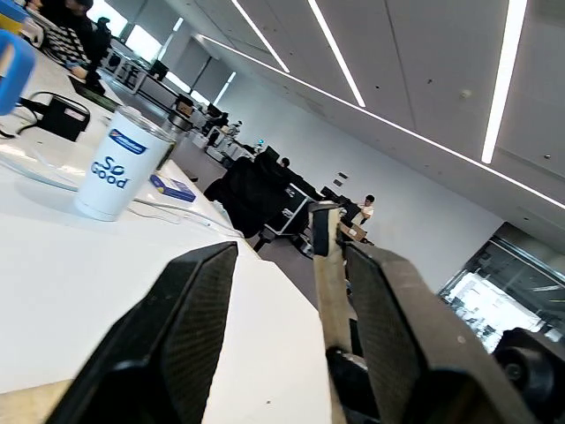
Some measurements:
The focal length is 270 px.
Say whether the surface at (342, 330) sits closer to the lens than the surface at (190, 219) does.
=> yes
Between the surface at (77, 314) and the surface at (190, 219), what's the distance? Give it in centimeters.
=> 41.3cm
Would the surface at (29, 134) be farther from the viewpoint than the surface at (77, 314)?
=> yes
